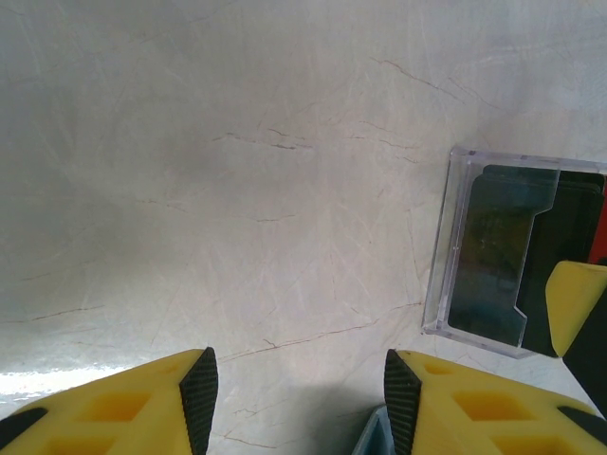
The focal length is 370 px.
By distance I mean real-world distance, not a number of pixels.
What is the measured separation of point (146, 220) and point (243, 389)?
79 mm

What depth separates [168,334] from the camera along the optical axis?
124 millimetres

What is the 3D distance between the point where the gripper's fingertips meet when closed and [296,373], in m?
0.076

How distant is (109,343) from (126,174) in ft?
0.170

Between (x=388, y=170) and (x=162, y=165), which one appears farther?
(x=388, y=170)

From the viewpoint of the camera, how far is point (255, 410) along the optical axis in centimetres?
15.4

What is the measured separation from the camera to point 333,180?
0.497 feet

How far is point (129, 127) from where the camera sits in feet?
0.339

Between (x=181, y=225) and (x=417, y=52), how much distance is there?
0.128 meters

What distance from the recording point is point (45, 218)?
96mm

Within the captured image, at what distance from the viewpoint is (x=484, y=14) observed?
0.615ft

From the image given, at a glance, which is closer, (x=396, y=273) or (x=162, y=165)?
(x=162, y=165)

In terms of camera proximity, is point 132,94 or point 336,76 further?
point 336,76

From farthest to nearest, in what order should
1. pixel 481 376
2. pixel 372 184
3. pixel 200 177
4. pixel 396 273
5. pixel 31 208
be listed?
1. pixel 396 273
2. pixel 372 184
3. pixel 200 177
4. pixel 31 208
5. pixel 481 376

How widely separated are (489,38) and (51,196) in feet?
0.703

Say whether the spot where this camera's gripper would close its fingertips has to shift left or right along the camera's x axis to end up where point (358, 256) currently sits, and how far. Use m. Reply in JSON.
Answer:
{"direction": "right", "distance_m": 0.027}

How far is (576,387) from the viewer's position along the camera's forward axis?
1.498 feet

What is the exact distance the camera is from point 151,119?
106 millimetres

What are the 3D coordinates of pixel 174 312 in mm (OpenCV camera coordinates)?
(-41, 28, 123)

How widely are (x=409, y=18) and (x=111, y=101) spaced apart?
126 millimetres

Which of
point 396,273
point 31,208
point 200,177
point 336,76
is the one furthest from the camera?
point 396,273

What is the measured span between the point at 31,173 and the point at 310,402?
14.4 centimetres

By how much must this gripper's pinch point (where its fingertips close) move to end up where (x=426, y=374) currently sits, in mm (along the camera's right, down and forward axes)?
(25, -6, -19)

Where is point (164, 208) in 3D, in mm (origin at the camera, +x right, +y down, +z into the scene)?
(-41, -6, 114)

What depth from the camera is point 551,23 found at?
0.230 metres

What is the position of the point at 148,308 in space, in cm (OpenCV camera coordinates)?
(-4.8, 2.5, 11.8)

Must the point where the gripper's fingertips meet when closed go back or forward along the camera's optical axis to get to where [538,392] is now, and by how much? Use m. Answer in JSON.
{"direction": "back", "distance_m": 0.026}
